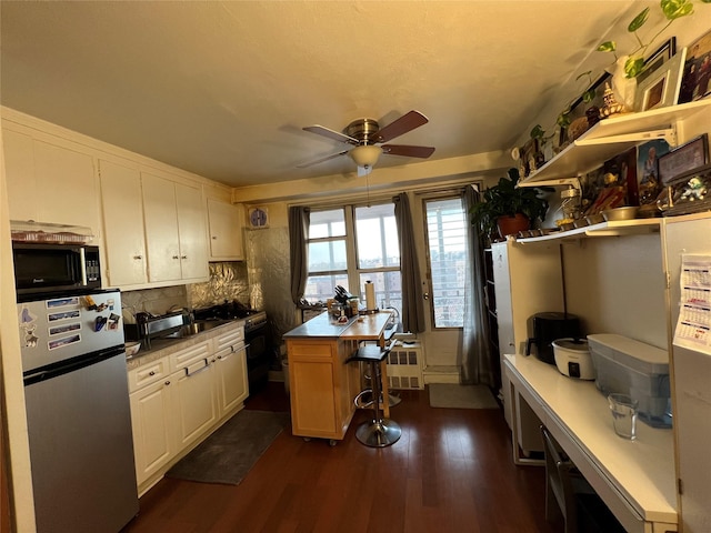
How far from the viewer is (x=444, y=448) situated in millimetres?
2359

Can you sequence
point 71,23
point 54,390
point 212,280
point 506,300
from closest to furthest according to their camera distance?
point 71,23 < point 54,390 < point 506,300 < point 212,280

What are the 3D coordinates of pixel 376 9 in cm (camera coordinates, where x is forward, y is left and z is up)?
(121, -8, 104)

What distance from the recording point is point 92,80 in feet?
5.07

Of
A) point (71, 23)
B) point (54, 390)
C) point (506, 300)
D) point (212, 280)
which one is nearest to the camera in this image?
point (71, 23)

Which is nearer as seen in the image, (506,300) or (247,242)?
(506,300)

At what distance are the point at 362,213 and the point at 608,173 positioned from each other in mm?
2627

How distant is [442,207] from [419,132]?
1321 millimetres

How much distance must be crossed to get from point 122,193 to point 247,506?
8.12 ft

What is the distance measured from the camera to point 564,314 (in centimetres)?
206

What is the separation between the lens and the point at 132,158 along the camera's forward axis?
8.21 ft

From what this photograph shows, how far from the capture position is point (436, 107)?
2.07 m

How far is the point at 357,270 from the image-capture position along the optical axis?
3.89 metres

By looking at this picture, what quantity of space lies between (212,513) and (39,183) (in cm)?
232

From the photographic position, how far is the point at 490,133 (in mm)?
2590

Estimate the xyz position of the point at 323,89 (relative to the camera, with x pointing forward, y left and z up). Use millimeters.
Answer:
(1749, 186, 1040)

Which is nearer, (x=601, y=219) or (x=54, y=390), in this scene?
(x=601, y=219)

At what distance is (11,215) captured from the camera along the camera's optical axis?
1711 millimetres

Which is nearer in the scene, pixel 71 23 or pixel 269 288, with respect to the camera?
pixel 71 23

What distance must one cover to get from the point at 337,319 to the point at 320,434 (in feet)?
3.27

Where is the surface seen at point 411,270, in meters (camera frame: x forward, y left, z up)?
(3.54, -0.67, -0.05)

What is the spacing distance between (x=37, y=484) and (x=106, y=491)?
0.40 metres

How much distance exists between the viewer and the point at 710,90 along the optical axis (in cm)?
100
